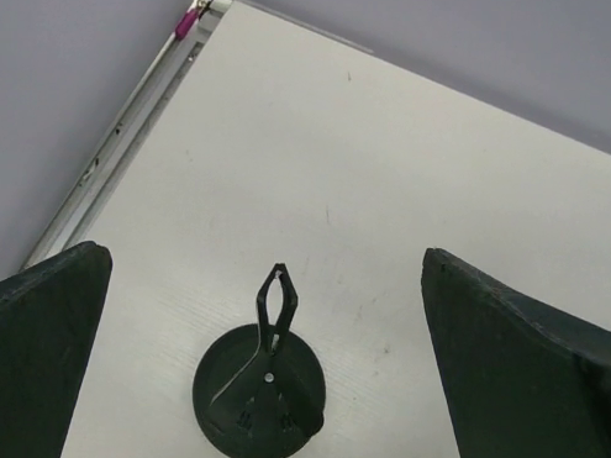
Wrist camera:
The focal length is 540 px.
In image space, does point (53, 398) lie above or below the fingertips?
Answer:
In the image, point (53, 398) is below the fingertips.
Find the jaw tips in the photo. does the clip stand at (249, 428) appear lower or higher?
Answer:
In the photo, the clip stand at (249, 428) appears lower than the jaw tips.
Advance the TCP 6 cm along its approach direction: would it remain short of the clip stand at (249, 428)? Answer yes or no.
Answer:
no
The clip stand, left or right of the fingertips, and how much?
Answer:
Around 2.0 cm to the left.
